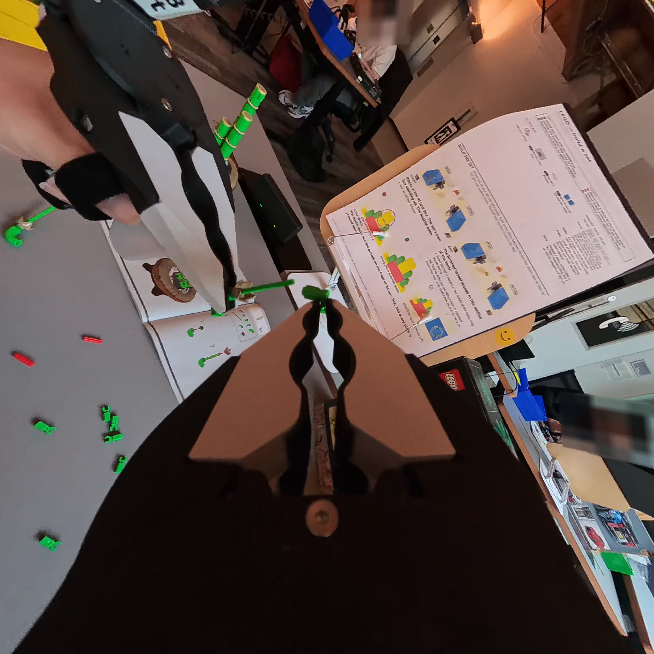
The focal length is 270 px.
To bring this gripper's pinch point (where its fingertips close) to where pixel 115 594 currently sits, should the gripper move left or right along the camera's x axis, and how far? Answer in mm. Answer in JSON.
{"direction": "left", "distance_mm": 30}

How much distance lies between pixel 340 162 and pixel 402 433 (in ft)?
12.044

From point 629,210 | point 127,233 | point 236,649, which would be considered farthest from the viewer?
point 629,210

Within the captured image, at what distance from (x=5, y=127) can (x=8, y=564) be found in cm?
29.4

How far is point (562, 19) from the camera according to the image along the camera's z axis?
4.707m

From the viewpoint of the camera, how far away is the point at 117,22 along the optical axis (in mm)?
131

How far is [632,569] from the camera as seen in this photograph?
4.884 feet

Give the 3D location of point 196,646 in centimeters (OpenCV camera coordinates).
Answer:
(-1.8, 4.3, 3.7)

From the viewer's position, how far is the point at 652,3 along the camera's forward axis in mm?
2554

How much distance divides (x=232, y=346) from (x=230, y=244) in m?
0.258

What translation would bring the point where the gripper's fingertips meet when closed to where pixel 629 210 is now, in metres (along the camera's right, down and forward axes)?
(0.466, -0.165, 0.268)

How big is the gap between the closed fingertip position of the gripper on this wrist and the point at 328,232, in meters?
0.364

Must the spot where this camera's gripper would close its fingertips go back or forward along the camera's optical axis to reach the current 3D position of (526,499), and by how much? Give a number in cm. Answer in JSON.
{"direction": "back", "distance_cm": 9.7}

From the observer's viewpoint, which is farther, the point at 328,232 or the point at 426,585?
the point at 328,232

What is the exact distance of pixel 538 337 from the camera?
3.575m

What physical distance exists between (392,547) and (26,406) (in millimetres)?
339

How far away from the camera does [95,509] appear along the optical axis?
0.246 metres

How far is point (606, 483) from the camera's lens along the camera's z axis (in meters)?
1.328

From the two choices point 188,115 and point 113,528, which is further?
point 188,115

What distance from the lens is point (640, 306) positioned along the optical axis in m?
3.027

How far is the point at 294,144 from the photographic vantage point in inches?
89.24

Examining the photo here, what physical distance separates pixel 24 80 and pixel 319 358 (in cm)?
46.5

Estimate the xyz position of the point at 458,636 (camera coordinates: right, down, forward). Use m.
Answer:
(0.018, 0.043, 0.038)

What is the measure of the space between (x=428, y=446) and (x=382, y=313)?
0.392 meters

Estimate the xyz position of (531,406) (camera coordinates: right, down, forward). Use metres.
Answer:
(1.190, 0.463, 1.596)

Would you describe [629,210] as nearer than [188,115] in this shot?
No

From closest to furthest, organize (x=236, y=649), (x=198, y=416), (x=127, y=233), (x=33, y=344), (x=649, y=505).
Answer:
(x=236, y=649) < (x=198, y=416) < (x=127, y=233) < (x=33, y=344) < (x=649, y=505)
